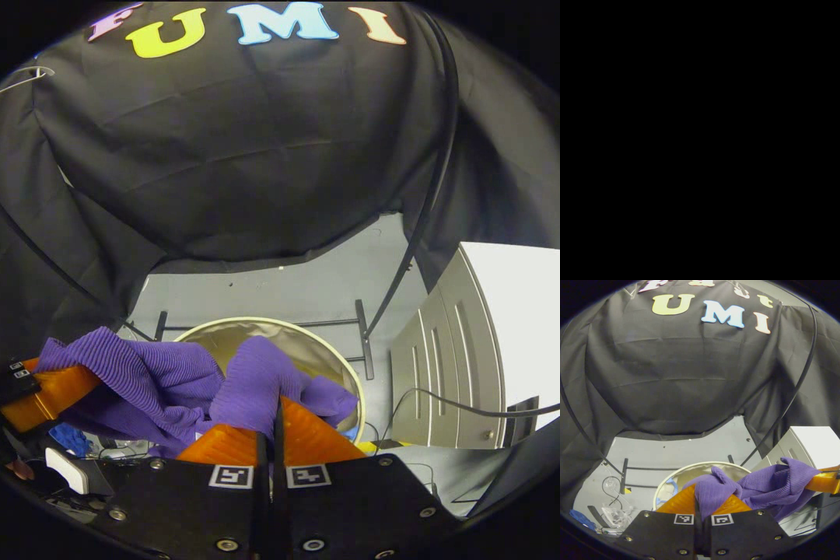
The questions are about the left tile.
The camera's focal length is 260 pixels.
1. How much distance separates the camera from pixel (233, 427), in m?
0.099 m.
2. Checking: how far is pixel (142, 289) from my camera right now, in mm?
The depth is 1119 mm.
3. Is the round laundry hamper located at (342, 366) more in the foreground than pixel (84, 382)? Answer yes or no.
No
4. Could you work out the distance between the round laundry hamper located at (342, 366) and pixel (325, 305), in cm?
Close to 56.9 cm.
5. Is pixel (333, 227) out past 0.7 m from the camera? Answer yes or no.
Yes
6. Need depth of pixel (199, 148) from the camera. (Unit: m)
I'd estimate 0.766 m.
